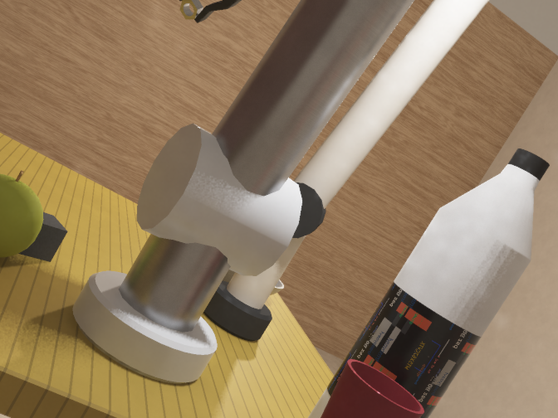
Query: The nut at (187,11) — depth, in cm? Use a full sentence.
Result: Relative to the camera, the nut at (187,11) sits at a depth of 85.7 cm.
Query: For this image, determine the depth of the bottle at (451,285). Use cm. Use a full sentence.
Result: Looking through the camera, the bottle at (451,285) is about 53.8 cm away.
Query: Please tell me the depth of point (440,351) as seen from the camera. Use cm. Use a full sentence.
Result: The distance from the camera to point (440,351) is 54.1 cm.
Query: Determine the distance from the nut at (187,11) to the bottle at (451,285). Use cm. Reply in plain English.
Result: Straight-line distance, the nut at (187,11) to the bottle at (451,285): 52.8 cm.
